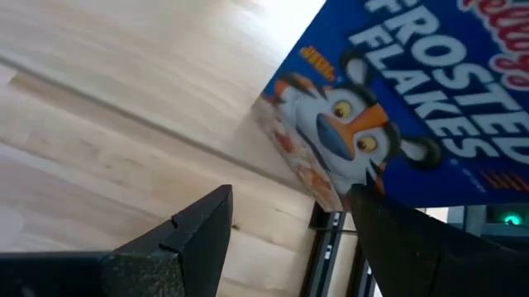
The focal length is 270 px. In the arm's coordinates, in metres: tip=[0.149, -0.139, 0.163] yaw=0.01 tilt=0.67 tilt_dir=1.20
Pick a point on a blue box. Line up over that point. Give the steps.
Blue box: pixel (397, 91)
Spot straight below the gripper: (230, 209)
Offset right in the picture ≈ 0.010 m
Offset up in the picture ≈ 0.024 m
Picture right, in the arm's axes = (cos(yaw), sin(yaw)) = (cos(0.01), sin(0.01)) = (1.000, 0.010)
Picture up, in the arm's axes = (-sin(yaw), cos(yaw)) = (-0.010, 1.000)
Move = offset right · picture right + offset up · picture up = 0.010 · (1.000, 0.010) + 0.024 · (-0.010, 1.000) = (0.010, 0.024) m
Target = tip + move = (0.149, -0.139) + (0.010, 0.024) = (0.159, -0.115) m
Distance to move = √(0.010² + 0.024²) = 0.026 m
Lined up before the move (within 0.02 m)? 0.026 ≥ 0.02, so no
